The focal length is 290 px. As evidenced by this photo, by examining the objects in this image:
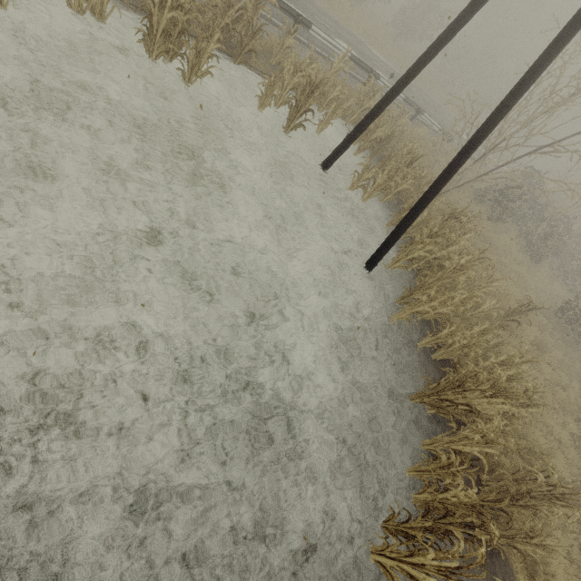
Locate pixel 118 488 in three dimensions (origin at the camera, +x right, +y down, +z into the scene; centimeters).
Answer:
(-200, 230, 337)

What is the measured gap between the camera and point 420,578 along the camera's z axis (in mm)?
3756

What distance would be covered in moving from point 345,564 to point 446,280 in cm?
699

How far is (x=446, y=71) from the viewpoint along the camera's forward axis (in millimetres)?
33625

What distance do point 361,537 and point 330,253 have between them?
580 centimetres

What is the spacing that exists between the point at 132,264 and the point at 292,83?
7619 millimetres

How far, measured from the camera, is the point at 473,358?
8688 millimetres

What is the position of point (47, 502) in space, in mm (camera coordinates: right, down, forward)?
(-2531, 2209, 3027)

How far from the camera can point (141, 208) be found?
526 centimetres

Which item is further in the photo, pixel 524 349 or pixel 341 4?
pixel 341 4

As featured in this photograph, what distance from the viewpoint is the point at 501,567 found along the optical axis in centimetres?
588

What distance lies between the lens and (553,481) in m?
5.56

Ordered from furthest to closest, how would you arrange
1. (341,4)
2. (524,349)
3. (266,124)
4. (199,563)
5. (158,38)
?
(341,4) > (266,124) > (524,349) > (158,38) > (199,563)

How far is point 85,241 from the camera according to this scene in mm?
4469

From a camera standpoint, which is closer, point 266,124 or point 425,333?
point 425,333

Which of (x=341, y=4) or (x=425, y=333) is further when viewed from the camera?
(x=341, y=4)

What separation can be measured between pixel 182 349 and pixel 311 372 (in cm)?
245

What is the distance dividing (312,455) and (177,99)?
8.48m

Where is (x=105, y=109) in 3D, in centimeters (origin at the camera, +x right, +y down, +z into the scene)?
(-372, -365, 585)

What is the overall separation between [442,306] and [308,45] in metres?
13.1

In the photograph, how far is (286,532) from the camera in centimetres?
409

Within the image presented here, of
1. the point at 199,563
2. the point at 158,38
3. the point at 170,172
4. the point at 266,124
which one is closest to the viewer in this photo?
the point at 199,563

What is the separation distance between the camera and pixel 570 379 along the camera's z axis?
12.4m
